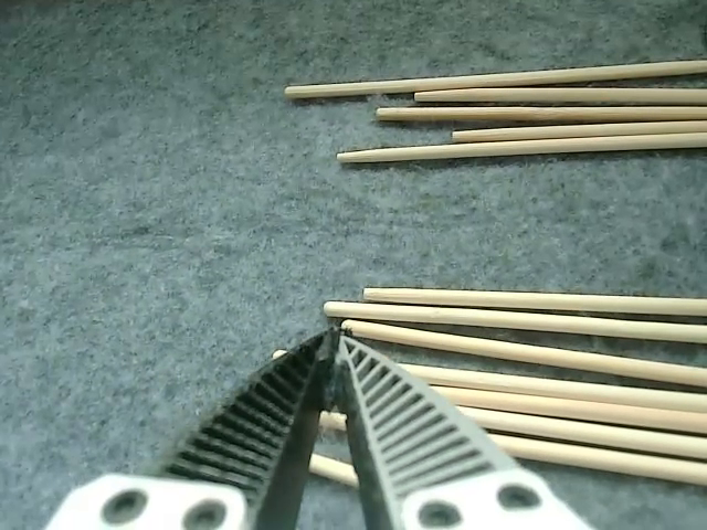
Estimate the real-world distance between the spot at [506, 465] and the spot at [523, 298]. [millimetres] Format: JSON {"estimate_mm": 99}
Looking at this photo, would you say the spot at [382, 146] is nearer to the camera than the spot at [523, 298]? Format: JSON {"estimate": false}
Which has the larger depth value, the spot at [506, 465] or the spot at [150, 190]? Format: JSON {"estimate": "spot at [150, 190]"}
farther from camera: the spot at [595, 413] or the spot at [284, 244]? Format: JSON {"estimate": "spot at [284, 244]"}
